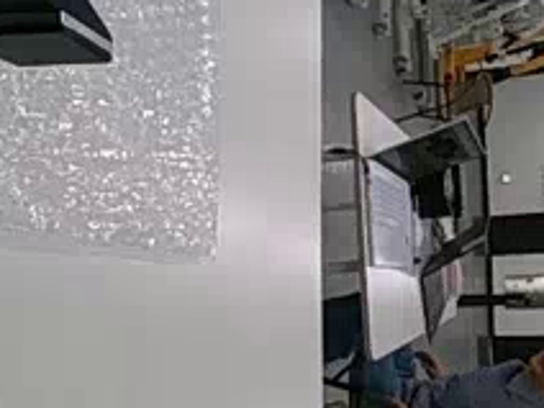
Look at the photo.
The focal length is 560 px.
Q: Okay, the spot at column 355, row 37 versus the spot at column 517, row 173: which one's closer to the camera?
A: The spot at column 355, row 37.
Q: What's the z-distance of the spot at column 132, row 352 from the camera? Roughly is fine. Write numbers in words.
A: Thirty-seven centimetres.
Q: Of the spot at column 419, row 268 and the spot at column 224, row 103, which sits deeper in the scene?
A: The spot at column 419, row 268.
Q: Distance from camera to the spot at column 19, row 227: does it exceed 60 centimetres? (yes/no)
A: No.
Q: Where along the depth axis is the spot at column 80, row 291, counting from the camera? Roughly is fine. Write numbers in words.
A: Thirty-four centimetres.
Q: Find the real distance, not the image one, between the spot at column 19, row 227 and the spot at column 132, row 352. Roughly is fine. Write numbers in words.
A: Eleven centimetres.
